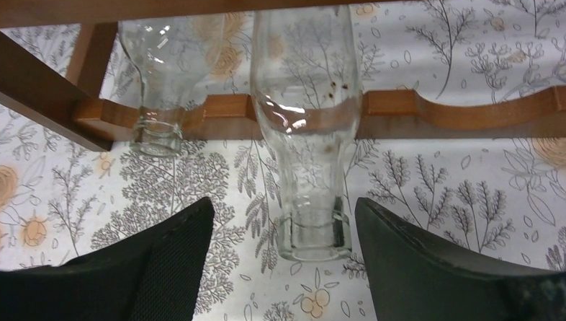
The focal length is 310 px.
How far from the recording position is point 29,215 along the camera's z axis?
22.9cm

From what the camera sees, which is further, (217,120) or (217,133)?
(217,133)

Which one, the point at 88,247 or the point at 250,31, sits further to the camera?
the point at 250,31

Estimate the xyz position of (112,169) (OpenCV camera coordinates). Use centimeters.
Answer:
(-12.7, 0.7, 23.2)

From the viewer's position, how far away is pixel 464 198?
188 millimetres

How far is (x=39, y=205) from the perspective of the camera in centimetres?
23.1

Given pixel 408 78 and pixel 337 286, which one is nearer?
pixel 337 286

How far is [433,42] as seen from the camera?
0.228 metres

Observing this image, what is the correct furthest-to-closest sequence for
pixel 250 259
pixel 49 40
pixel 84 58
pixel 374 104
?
1. pixel 49 40
2. pixel 84 58
3. pixel 250 259
4. pixel 374 104

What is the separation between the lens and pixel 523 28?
0.222 meters

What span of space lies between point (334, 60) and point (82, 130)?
174 millimetres

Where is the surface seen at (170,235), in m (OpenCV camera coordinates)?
(-0.035, 0.023, 0.097)

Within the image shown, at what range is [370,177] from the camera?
20.1cm

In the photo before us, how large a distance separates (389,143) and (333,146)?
0.082 meters

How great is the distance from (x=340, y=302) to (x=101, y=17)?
180 mm

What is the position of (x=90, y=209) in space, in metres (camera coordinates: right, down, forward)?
(-0.139, 0.035, 0.224)

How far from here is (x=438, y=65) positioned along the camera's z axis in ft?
0.727

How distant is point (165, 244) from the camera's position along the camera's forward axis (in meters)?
0.094

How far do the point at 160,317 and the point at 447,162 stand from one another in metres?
0.183

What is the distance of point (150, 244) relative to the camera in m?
0.088

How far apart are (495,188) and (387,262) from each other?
125 mm

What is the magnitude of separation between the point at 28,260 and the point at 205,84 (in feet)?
0.582

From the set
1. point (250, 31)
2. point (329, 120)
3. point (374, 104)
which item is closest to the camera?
point (329, 120)
